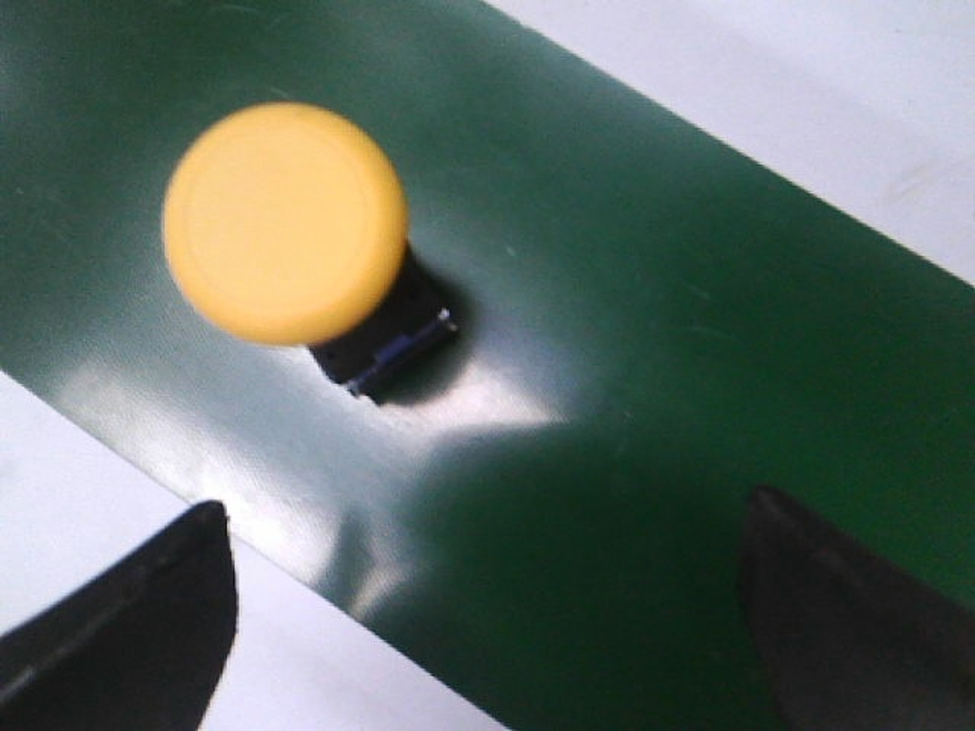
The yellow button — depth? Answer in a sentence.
I'd say 10.2 centimetres.
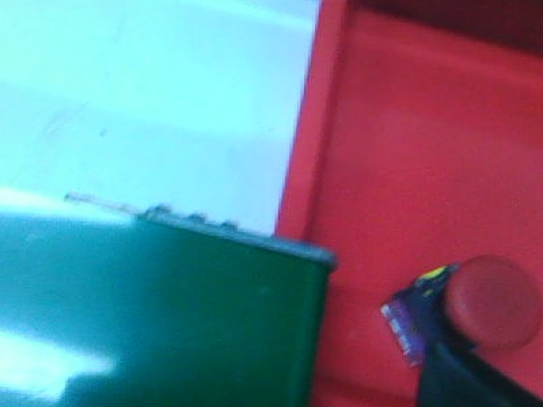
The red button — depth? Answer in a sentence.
I'd say 26.3 centimetres.
